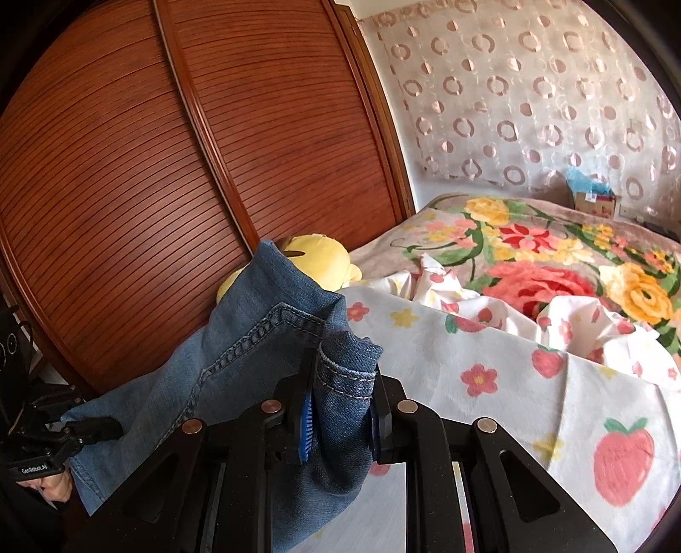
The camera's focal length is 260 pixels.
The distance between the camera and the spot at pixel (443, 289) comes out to 62.0 cm.
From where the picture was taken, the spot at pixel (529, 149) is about 118.4 cm away.
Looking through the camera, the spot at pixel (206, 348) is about 17.2 cm away.
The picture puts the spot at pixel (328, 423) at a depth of 8.8 cm.
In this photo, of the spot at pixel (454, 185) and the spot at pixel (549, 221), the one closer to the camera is the spot at pixel (549, 221).
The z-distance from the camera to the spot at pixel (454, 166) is 166.5 cm.
